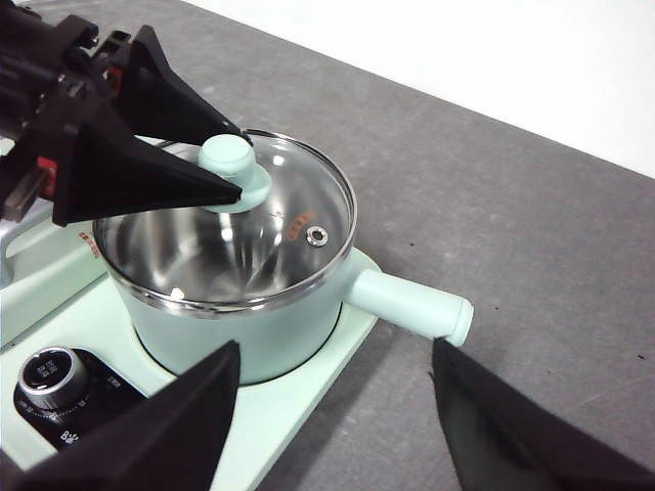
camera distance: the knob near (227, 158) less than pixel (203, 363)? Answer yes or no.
No
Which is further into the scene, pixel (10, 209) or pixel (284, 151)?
pixel (284, 151)
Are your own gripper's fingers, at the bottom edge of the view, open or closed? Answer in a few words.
Open, with a gap between them
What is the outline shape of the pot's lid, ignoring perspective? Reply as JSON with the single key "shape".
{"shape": "round"}
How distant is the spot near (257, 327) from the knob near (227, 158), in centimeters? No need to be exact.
9
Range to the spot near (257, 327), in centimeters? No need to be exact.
25
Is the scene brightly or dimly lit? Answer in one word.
Brightly
